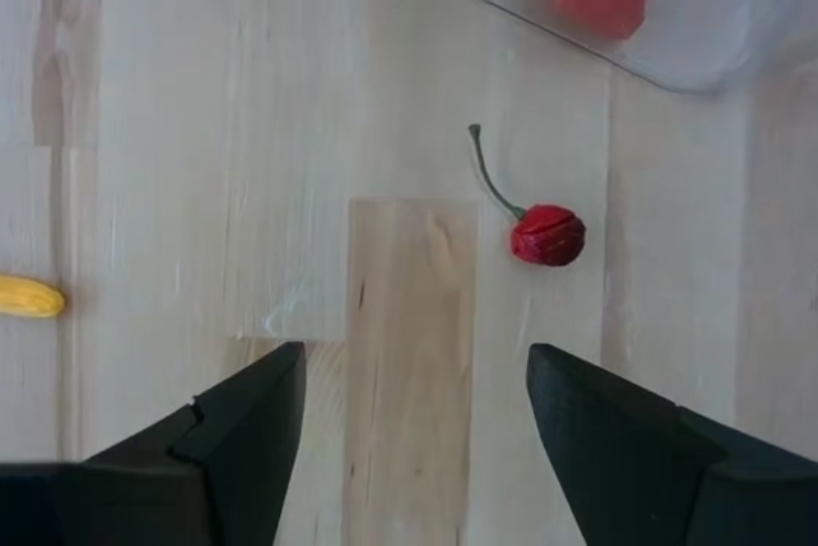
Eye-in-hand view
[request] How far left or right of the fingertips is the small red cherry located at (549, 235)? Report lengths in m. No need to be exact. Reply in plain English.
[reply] In the left-right direction, the small red cherry located at (549, 235) is displaced from the claw by 0.04m to the right.
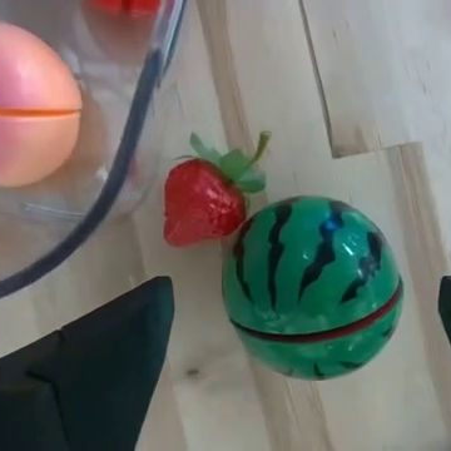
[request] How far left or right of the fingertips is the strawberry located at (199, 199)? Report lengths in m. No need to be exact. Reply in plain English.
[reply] In the left-right direction, the strawberry located at (199, 199) is displaced from the claw by 0.04m to the left.
